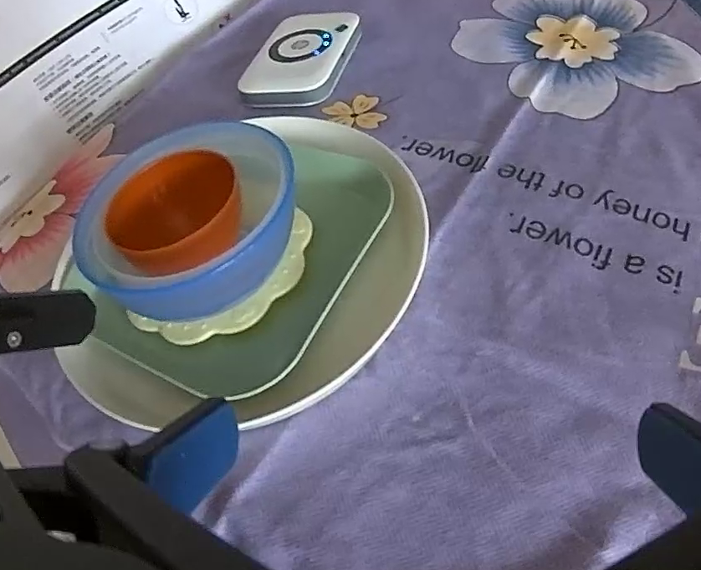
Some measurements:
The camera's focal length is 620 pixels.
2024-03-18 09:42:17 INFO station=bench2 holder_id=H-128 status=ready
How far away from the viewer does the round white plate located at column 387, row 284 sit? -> 256mm.
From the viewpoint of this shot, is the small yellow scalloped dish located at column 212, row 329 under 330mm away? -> Yes.
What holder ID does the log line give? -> The log line gives the holder ID as H-128.
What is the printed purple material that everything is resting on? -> It is a cloth with flowers and words printed on it.
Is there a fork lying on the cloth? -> No, there isn't.
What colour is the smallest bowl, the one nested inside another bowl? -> The smallest bowl is orange.
